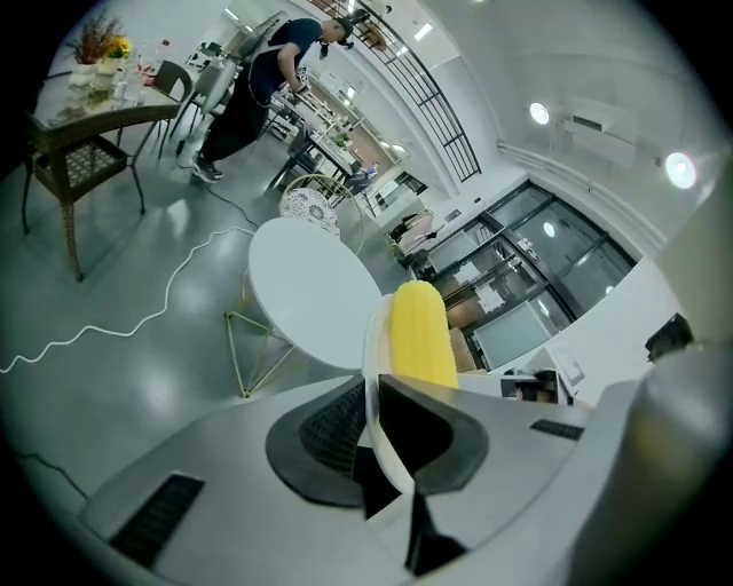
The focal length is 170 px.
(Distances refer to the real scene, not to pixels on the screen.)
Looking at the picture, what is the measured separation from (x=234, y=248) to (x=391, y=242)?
421.5cm

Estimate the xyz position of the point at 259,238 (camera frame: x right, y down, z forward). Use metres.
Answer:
(-0.243, -0.119, 0.342)

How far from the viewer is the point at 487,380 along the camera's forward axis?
14.1 cm

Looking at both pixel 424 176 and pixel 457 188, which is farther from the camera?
pixel 424 176

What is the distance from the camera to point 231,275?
2.843 ft

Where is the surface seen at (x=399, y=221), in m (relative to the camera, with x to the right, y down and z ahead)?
(0.930, -2.127, 4.977)

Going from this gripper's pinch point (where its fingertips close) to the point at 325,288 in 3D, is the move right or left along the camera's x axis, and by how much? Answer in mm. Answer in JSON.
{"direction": "left", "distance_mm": 121}

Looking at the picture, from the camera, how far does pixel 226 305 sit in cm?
76.3

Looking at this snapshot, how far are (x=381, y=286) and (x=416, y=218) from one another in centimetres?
285.5

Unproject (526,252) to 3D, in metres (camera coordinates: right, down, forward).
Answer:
(3.457, -0.863, 2.969)

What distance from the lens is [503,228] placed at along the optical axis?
3490mm

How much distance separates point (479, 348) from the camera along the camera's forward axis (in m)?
3.045

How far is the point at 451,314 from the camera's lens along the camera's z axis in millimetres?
3694

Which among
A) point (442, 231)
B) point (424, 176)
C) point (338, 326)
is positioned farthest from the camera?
point (424, 176)

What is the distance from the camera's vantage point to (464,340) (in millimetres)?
2822

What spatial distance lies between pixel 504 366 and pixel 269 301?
3.390m

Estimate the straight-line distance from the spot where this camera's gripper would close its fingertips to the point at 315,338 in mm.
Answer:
247

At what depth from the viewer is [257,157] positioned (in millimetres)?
1804

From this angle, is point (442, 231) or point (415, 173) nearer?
point (442, 231)

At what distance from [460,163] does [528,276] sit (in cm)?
364.5

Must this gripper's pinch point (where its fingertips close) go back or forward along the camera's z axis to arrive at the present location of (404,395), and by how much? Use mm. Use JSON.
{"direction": "back", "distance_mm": 32}

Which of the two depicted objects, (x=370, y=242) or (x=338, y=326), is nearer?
(x=338, y=326)

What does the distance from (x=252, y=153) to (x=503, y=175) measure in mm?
5916

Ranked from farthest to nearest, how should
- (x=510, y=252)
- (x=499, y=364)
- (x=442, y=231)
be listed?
(x=442, y=231) > (x=510, y=252) > (x=499, y=364)

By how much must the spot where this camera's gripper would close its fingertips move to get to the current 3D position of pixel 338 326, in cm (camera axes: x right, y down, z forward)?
(-7.9, 3.1, 29.5)

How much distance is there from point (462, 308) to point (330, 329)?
12.752ft

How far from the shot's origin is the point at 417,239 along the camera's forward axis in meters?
4.383
